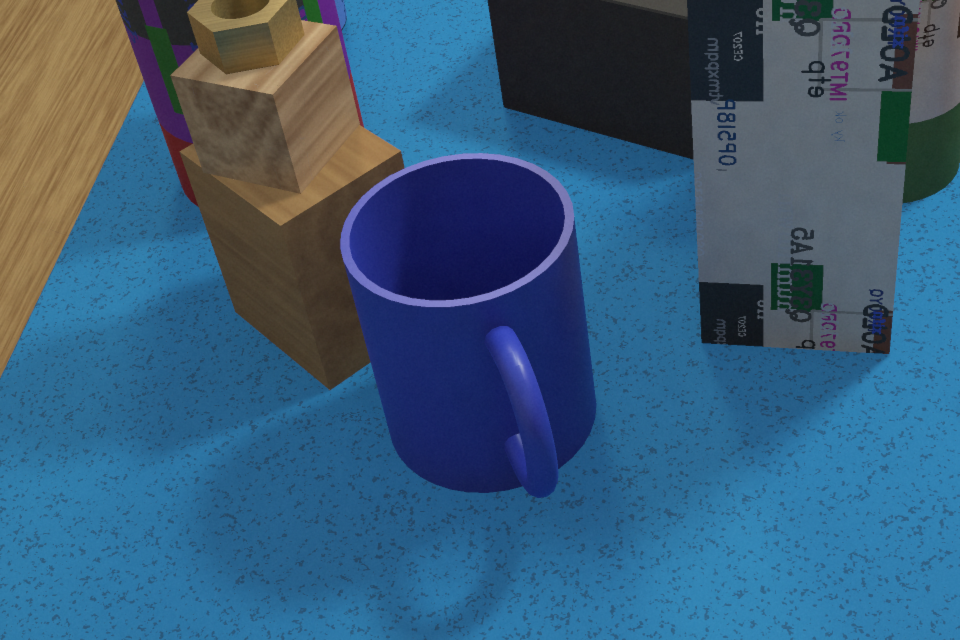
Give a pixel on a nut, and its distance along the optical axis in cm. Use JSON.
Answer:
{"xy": [247, 35], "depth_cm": 47.9}

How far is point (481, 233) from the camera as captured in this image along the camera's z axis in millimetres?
518

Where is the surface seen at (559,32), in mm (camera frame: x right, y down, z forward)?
(34, -123, 616)

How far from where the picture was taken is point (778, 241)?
498 millimetres

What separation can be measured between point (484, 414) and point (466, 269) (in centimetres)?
7.4

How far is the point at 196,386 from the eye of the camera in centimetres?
56.2

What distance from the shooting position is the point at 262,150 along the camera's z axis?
49.8 centimetres

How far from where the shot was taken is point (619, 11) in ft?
1.935

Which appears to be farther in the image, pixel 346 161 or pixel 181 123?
pixel 181 123

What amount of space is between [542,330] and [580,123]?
0.207m

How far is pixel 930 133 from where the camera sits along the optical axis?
56.1cm

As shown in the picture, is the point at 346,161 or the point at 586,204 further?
the point at 586,204

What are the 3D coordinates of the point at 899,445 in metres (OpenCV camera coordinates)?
(0.144, 0.043, 0.494)

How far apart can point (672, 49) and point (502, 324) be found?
19.1 centimetres

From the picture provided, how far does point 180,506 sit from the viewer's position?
51.8 centimetres

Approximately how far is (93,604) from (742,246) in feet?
0.838

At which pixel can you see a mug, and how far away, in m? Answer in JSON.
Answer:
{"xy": [466, 342], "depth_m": 0.452}

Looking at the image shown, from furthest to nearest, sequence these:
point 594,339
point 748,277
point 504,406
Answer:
point 594,339, point 748,277, point 504,406

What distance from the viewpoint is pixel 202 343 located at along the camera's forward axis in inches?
22.81
